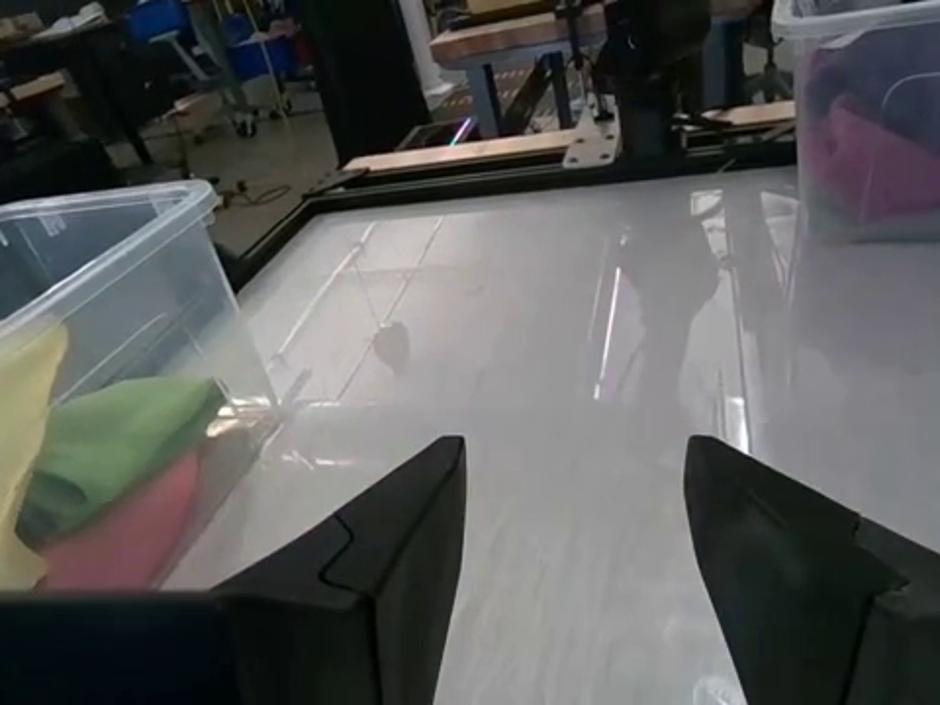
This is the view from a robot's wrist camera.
Input: To put the pink towel seen at (114, 557) at the image centre by sliding the object itself, should it move left or right?
a) left
b) right
Output: b)
Input: Which way must the camera pan, left or right, for the pink towel seen at (114, 557) to arrive at the middle of the frame?
a) right
b) left
Output: b)
